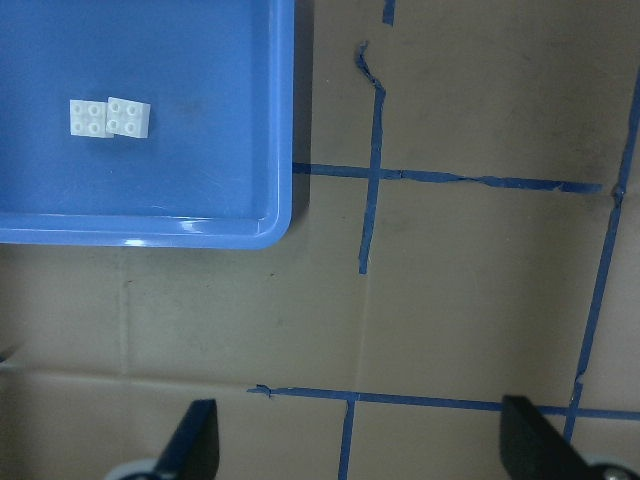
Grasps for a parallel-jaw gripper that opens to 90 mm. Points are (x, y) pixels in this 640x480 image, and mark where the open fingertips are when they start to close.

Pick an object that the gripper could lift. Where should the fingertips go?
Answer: [[112, 86], [115, 147]]

